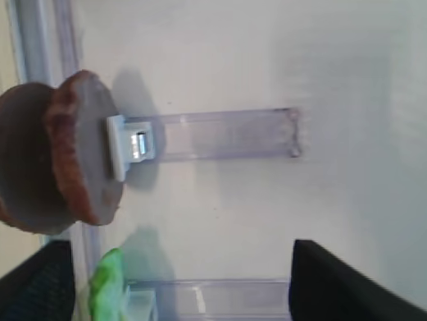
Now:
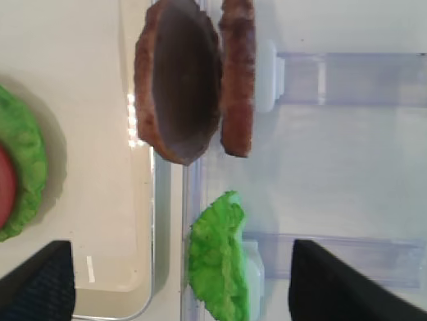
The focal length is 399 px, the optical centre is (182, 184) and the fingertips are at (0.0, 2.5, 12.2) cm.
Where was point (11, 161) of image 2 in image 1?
out of view
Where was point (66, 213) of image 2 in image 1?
out of view
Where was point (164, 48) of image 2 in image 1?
[7, 138]
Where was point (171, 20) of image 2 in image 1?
[14, 111]
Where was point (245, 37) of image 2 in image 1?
[63, 131]
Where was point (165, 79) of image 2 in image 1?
[11, 165]
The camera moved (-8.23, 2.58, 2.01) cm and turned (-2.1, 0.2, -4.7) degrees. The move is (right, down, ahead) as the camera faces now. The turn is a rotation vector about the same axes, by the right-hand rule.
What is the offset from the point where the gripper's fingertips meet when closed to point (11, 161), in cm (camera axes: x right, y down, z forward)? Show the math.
In image 1: out of view, so can't triangulate
Depth ~ 27.2 cm
Right of the camera = (x - centre x) * depth / focal length = (11 - 182) * 27.2 / 399 = -11.7 cm
Down from the camera = (y - centre y) * depth / focal length = (161 - 184) * 27.2 / 399 = -1.6 cm
Offset = (right, down, depth) - fingertips = (-11.7, -1.6, 27.2) - (0.0, 2.5, 12.2) = (-11.7, -4.1, 15.0) cm
Between the fingers? no
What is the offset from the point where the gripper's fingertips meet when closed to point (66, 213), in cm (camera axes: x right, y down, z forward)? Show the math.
In image 1: out of view, so can't triangulate
Depth ~ 30.0 cm
Right of the camera = (x - centre x) * depth / focal length = (66 - 182) * 30.0 / 399 = -8.7 cm
Down from the camera = (y - centre y) * depth / focal length = (213 - 184) * 30.0 / 399 = 2.2 cm
Offset = (right, down, depth) - fingertips = (-8.7, 2.2, 30.0) - (0.0, 2.5, 12.2) = (-8.7, -0.3, 17.8) cm
Between the fingers? no
